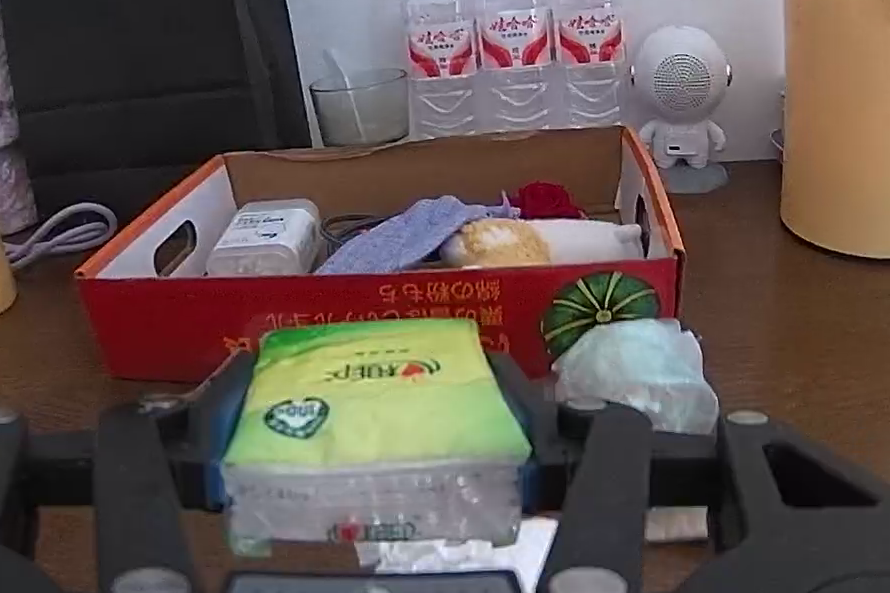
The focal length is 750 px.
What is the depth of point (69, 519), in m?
0.30
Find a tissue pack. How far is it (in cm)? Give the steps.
Position in the image: (376, 399)
Edges: (232, 438), (523, 430)
Size in the image = √((523 − 232)² + (438 − 430)²) = 291 px
True size ≈ 4.3 cm
Depth = focal length × true size / size in the image = 750 × 4.3 / 291 = 11.1 cm
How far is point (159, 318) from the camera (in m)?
0.40
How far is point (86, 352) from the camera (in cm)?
46.7
